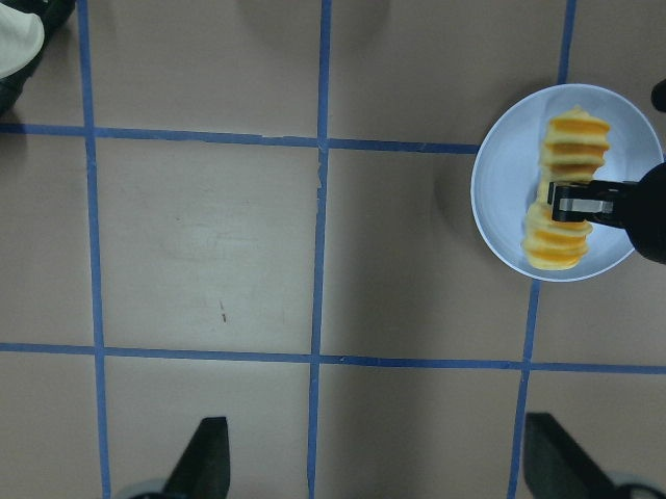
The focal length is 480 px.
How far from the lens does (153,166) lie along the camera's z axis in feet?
1.653

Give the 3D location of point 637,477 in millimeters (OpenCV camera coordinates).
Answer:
(367, 276, 584)

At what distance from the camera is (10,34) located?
446 mm

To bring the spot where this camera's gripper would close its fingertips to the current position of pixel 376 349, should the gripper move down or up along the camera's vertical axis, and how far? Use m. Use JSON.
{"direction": "down", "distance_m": 0.054}

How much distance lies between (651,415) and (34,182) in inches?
29.21

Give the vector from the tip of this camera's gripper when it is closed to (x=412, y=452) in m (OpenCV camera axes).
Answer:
(0.078, 0.181, 0.411)

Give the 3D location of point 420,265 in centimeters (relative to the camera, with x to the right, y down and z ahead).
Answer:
(9.3, 1.6, 52.9)

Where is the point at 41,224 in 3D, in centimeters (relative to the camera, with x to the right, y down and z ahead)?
(-31.3, -2.9, 51.3)

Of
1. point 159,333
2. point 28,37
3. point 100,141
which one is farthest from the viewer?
point 159,333

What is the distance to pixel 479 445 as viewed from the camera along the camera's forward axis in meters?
0.571

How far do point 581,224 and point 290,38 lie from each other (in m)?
0.329

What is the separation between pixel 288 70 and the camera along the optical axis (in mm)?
488

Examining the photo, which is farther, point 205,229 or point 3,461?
point 3,461

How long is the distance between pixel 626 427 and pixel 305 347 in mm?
394

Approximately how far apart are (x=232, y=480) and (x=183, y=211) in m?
0.324

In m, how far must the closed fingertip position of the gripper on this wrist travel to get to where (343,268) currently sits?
0.370

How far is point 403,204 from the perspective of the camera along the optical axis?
1.694 feet

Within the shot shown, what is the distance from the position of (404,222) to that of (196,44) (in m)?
0.280

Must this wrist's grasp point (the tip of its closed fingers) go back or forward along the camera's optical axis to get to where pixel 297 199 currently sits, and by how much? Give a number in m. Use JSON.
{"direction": "forward", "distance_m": 0.353}

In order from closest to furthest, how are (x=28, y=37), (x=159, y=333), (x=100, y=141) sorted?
(x=28, y=37), (x=100, y=141), (x=159, y=333)

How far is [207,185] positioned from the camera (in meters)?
0.509

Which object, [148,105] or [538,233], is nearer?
[538,233]

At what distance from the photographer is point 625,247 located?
1.654 feet

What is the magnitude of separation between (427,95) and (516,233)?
17.6cm

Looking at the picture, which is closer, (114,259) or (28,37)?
(28,37)

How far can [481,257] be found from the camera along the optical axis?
529 millimetres

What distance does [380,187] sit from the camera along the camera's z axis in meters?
0.512
